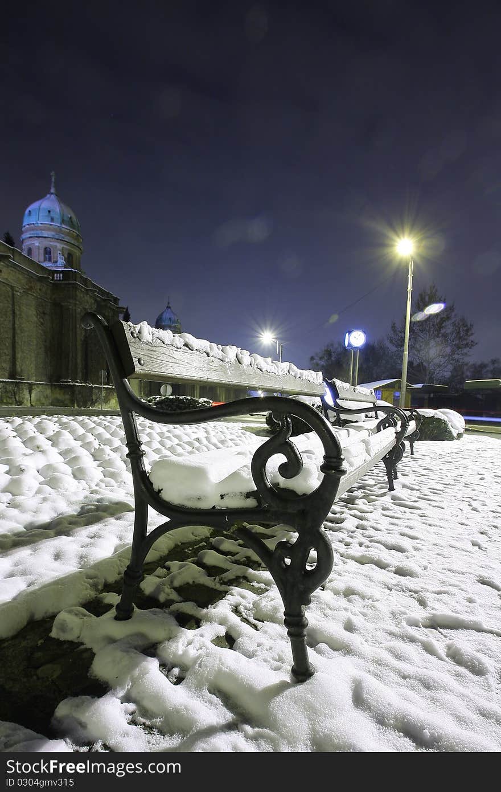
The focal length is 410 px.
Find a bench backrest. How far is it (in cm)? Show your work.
Position in the image: (204, 363)
Opposite edges: (117, 345), (323, 387)
Span in pixels = √((323 - 117)² + (387 - 345)²) = 210 px
Actual span ≈ 90.0 cm
Distance = focal length · actual span / span in pixels = 410 · 90.0 / 210 = 175.7 cm
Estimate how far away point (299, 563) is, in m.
1.483
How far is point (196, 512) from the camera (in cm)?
156.0
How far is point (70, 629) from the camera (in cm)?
161.5
